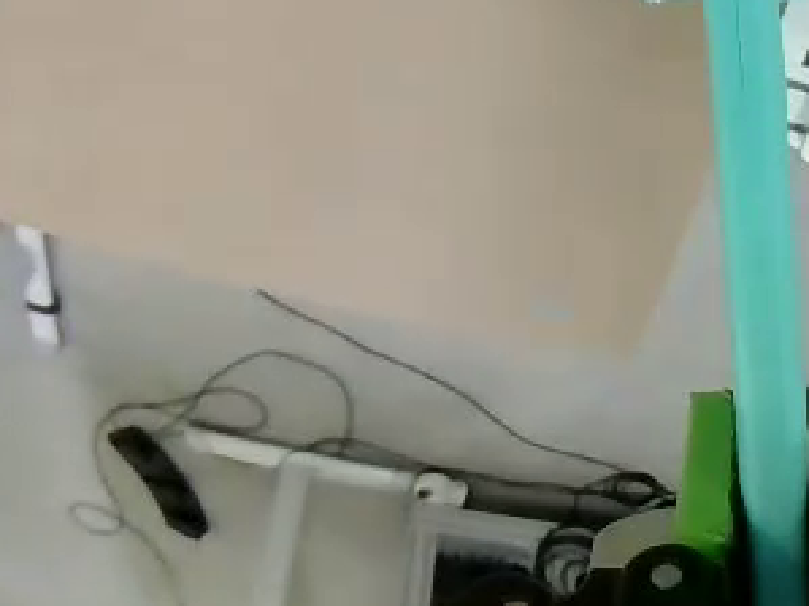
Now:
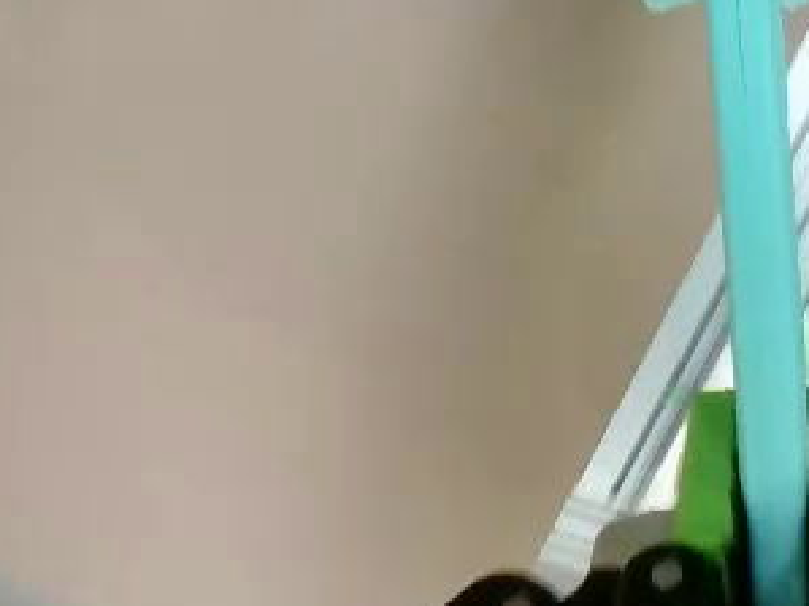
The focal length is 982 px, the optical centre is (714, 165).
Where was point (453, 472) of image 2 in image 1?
[626, 38]
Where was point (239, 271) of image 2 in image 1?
out of view
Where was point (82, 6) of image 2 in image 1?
out of view
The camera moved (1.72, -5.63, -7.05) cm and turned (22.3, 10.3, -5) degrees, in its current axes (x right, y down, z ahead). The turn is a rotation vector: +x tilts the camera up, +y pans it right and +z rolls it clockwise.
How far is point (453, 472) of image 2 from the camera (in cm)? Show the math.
Same point in image 1: (626, 38)
Lens distortion: too large to triangulate
Estimated depth ≈ 48.9 cm
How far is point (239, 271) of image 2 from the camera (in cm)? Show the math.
Same point in image 1: out of view, so can't triangulate
Estimated depth ≈ 44.0 cm
